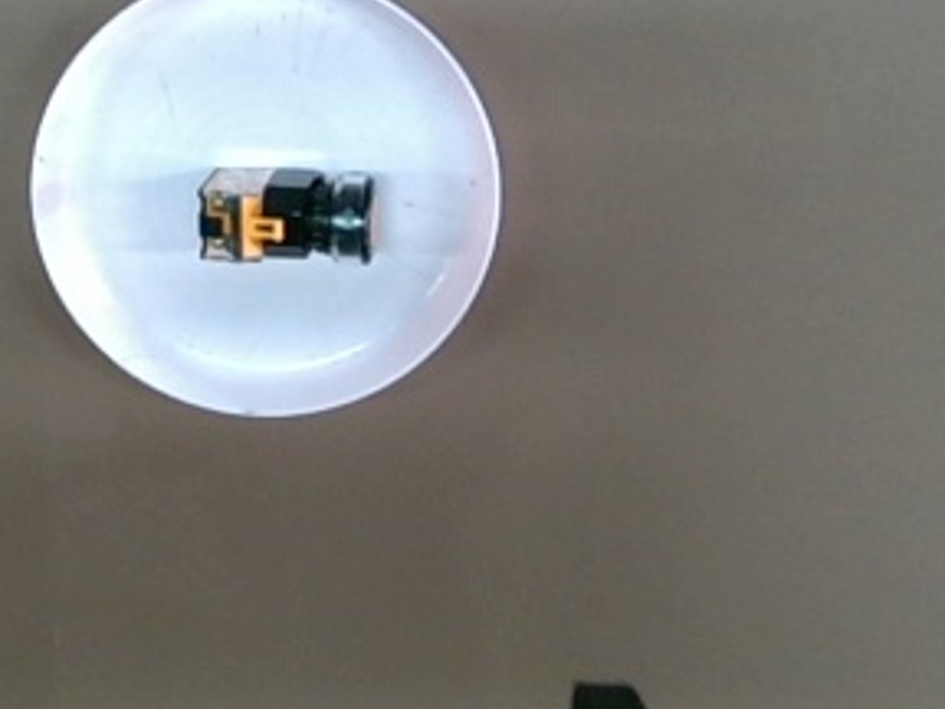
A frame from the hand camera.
Width-wise, the tiny black orange switch comes in at three centimetres.
End to end, the tiny black orange switch spans about six centimetres.
The distance between the lens and the round pink plate is fifty-three centimetres.
The distance from the camera to the tiny black orange switch is forty-eight centimetres.
